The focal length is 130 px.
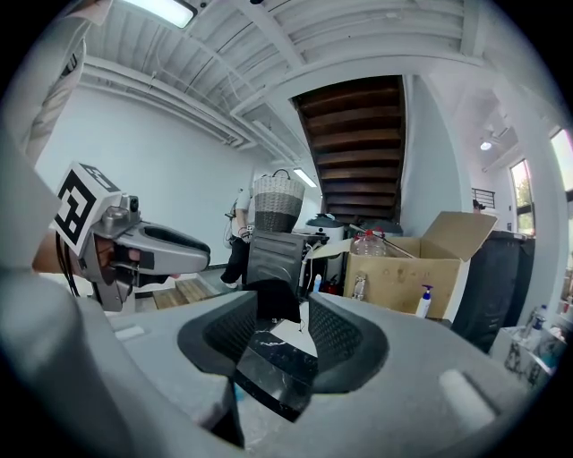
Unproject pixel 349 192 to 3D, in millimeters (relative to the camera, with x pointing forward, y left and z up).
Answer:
(2183, -1156, 575)

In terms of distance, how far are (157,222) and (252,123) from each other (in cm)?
192.6

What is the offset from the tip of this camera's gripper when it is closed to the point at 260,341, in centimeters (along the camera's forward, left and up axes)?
(20.3, 5.5, -27.2)

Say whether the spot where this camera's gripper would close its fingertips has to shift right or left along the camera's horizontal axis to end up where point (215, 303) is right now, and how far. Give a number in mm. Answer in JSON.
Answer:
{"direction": "left", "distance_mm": 32}

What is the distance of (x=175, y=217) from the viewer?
161.1cm

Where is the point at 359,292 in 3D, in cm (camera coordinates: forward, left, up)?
(52.3, -34.2, -30.2)

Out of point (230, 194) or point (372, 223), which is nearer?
point (372, 223)

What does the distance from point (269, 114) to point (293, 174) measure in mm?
1838

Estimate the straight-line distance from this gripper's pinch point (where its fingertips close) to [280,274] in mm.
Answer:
927

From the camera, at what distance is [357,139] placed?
1419 mm

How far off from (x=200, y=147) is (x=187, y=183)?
0.624m

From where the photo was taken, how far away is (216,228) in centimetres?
216.1

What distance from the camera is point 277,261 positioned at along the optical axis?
100.5 centimetres

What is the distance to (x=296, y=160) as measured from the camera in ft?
9.416

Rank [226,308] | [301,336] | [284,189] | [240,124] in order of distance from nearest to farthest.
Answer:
[226,308] → [301,336] → [284,189] → [240,124]

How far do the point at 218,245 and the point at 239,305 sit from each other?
2.435m

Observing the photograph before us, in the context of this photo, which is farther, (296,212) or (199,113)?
(199,113)

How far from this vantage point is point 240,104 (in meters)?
1.297

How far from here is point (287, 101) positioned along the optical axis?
127.1 cm

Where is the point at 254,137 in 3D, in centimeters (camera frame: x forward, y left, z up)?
(205.5, 48.6, 151.7)

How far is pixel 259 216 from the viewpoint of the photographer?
1.041 m

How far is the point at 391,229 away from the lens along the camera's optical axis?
128.6 cm

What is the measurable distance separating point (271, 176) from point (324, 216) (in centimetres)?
105.1

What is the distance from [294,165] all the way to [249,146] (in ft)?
3.896

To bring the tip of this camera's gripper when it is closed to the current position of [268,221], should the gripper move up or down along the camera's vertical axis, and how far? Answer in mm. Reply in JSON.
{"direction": "up", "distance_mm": 86}

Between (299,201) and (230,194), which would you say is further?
(230,194)

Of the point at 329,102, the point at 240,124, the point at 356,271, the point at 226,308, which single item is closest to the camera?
the point at 226,308
